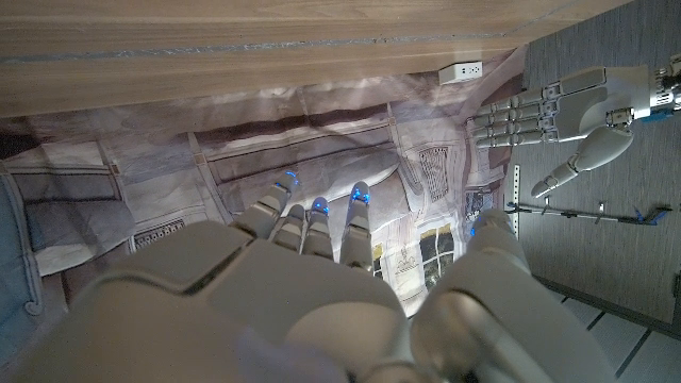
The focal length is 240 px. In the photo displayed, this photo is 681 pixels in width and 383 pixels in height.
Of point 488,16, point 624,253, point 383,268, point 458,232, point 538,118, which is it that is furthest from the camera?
point 624,253

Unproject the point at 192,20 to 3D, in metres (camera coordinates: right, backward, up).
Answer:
(-0.171, -0.268, 0.186)

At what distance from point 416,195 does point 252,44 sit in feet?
2.133

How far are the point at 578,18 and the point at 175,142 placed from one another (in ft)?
3.267

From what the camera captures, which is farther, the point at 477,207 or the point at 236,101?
the point at 477,207

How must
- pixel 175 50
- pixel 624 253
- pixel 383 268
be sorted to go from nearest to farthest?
1. pixel 175 50
2. pixel 383 268
3. pixel 624 253

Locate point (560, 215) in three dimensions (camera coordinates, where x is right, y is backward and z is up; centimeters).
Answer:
(162.5, -179.4, -10.7)

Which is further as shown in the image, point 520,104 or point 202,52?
point 520,104

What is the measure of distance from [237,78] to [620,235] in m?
2.239

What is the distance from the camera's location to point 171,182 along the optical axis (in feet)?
1.885

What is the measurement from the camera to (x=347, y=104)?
2.329 feet

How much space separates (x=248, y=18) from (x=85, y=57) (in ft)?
0.684

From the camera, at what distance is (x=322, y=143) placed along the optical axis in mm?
665

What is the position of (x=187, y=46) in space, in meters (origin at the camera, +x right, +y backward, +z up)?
(-0.210, -0.320, 0.191)

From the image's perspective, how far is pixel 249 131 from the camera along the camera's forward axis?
0.588 m

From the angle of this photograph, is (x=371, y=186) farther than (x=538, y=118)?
Yes

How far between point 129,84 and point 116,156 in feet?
0.675

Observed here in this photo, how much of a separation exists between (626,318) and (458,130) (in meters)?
1.755

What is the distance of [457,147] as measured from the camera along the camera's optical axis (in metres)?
0.938

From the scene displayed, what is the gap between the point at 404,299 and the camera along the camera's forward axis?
36.59 inches

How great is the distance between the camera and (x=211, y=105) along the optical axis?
22.35 inches

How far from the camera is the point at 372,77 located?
2.386ft

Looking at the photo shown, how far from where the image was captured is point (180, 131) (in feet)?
1.772
